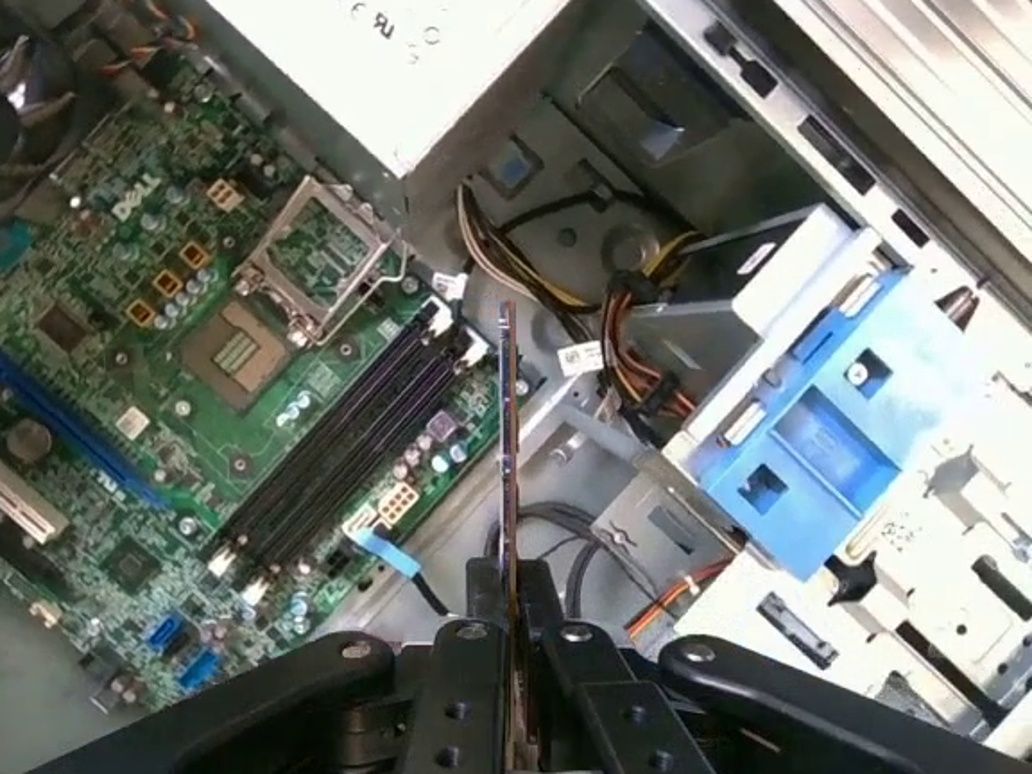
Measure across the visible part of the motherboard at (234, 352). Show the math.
True size ≈ 25.0 cm
Endpoints: (9, 588), (369, 213)
Size in the image = √((369 − 9)² + (588 − 213)²) = 520 px
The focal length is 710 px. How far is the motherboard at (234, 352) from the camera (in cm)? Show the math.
Depth = focal length × true size ÷ size in the image = 710 × 25.0 ÷ 520 = 34.1 cm
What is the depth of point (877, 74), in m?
0.184
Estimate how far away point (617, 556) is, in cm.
30.5
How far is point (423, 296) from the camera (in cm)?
34.1
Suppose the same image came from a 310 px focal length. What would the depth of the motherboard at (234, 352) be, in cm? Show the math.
Depth = focal length × true size ÷ size in the image = 310 × 25.0 ÷ 520 = 14.9 cm
